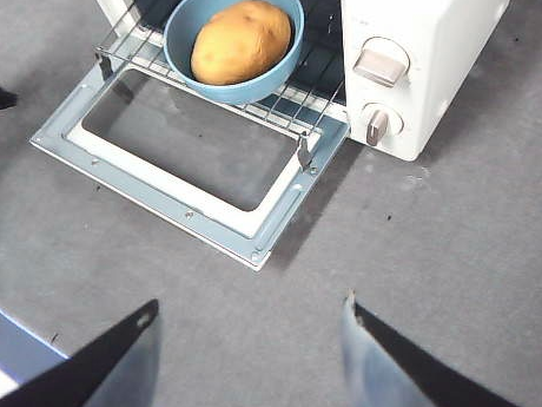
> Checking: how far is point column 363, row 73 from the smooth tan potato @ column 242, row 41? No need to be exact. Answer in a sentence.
distance from point column 363, row 73 to the smooth tan potato @ column 242, row 41 is roughly 11 centimetres
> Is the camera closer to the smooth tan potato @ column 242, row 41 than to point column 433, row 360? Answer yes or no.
no
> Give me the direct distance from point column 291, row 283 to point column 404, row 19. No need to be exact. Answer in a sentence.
The straight-line distance between point column 291, row 283 and point column 404, row 19 is 24 centimetres.
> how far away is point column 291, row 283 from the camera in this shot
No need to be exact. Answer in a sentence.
The camera sees point column 291, row 283 at a depth of 48 centimetres.
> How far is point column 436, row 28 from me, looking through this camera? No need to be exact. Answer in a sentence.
From where the picture was taken, point column 436, row 28 is about 34 centimetres away.
